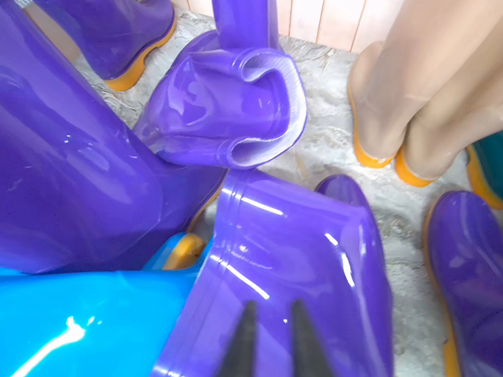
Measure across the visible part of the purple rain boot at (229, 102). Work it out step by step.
Physical size ≈ 14.5 cm
Endpoints: (201, 164), (275, 7)
Size in pixels = sqrt((275 - 201)^2 + (164 - 7)^2) = 174 px
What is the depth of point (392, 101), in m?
0.273
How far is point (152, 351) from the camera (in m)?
0.168
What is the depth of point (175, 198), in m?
0.271
